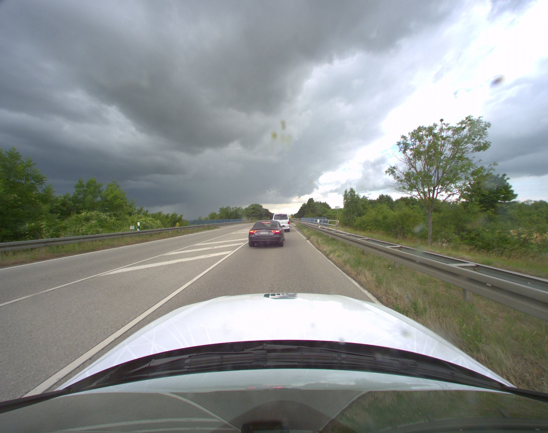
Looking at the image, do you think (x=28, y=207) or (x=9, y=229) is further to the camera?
(x=28, y=207)

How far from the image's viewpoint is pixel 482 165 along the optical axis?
961cm

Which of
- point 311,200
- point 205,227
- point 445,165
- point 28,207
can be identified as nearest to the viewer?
point 445,165

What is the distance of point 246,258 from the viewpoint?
775cm

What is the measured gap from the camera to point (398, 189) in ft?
37.2

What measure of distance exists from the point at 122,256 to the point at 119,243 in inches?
171

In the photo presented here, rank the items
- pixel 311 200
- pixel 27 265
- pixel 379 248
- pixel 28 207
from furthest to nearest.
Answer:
pixel 311 200
pixel 28 207
pixel 27 265
pixel 379 248

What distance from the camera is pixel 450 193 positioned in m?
9.81

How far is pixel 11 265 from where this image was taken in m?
6.89

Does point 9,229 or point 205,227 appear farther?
point 205,227

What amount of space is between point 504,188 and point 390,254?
42.3 m

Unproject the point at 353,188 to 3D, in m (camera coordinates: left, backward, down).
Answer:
(-9.23, -25.14, -3.27)

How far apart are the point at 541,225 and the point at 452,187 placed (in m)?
3.21

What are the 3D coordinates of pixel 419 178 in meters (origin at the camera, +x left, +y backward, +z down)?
(-7.04, -10.18, -1.79)

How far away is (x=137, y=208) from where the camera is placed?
832 inches

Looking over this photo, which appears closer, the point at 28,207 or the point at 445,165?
the point at 445,165

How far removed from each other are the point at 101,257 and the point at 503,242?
1668cm

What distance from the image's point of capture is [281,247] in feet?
34.6

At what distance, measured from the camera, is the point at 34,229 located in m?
10.1

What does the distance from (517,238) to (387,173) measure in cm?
635

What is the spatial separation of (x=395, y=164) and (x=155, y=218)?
22675mm

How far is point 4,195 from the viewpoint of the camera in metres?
9.23

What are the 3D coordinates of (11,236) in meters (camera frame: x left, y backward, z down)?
(13.38, -10.29, 1.06)
